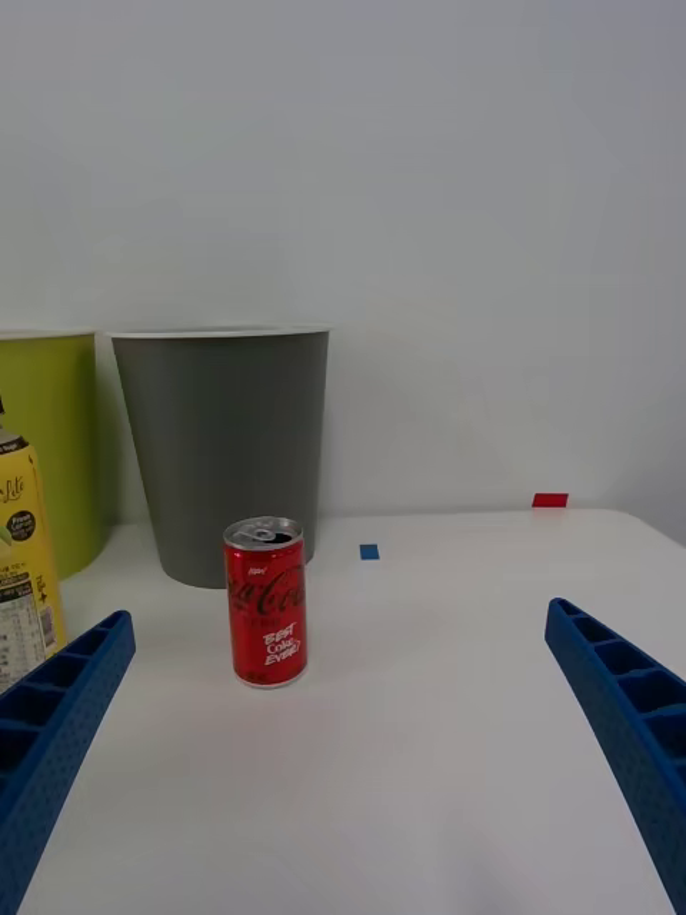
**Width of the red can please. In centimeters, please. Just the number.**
5.0

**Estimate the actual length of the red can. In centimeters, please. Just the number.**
11.4

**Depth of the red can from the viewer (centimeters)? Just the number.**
35.9

